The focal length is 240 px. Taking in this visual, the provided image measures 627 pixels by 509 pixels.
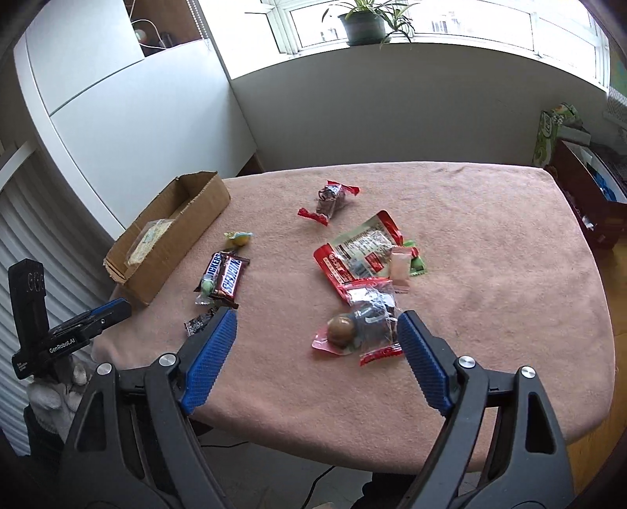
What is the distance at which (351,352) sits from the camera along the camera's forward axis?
203mm

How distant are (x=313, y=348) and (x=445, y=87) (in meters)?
0.798

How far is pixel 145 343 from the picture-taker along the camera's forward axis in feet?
0.854

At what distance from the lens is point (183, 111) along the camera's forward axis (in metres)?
0.541

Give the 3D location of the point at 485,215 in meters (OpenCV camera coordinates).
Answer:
(0.224, -0.041, 0.257)

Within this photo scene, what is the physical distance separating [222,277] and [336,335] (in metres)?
0.152

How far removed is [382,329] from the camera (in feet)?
0.607

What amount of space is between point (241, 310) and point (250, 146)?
788 mm

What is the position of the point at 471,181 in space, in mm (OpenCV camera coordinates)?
(240, -101, 304)

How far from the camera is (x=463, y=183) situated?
0.305m

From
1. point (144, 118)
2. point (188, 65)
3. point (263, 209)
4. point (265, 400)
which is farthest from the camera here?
point (188, 65)

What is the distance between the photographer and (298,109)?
0.747 meters

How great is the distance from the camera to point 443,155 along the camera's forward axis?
2.411 feet

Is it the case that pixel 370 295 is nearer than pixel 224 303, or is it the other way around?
pixel 370 295

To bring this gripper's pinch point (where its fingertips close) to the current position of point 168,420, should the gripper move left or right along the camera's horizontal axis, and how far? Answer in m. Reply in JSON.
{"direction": "left", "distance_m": 0.040}

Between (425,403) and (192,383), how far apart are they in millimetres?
180

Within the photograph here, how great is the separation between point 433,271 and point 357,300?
9.4 centimetres

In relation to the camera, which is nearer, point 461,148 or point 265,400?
point 265,400

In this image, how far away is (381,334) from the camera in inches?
7.24

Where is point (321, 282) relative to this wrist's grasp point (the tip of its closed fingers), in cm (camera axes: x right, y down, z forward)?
(0.6, 0.3, 13.4)

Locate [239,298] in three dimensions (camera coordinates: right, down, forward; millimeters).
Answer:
(-92, 62, 278)

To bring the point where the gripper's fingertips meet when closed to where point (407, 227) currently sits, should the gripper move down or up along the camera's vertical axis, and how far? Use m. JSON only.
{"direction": "up", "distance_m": 0.060}

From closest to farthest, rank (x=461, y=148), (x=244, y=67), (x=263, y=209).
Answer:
(x=263, y=209) → (x=461, y=148) → (x=244, y=67)

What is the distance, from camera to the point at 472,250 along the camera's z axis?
0.234 m

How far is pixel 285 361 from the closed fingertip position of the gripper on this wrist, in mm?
115

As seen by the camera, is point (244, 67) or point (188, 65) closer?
point (188, 65)

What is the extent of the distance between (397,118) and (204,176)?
627mm
